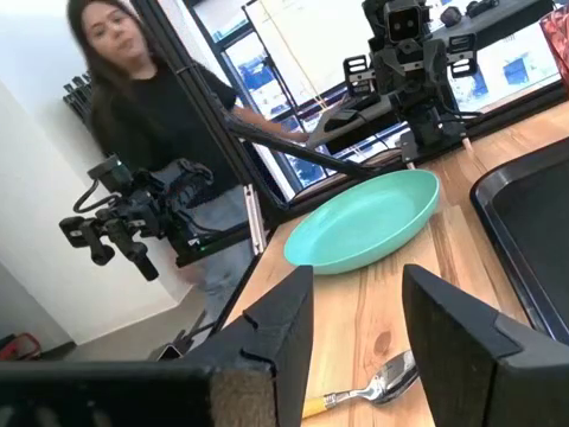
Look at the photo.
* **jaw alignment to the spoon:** Right by 42 millimetres and down by 177 millimetres.
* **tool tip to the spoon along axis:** 145 millimetres.
